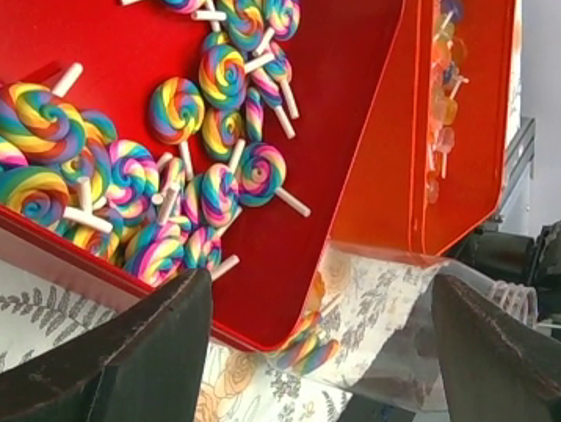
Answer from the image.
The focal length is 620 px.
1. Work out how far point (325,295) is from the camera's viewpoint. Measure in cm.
31.0 centimeters
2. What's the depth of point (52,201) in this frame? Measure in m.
0.176 meters
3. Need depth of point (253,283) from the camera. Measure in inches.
9.8 inches
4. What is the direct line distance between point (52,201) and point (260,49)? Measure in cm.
12.6 centimeters
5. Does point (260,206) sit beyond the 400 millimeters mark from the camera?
no
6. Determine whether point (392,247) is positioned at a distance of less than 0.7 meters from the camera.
yes
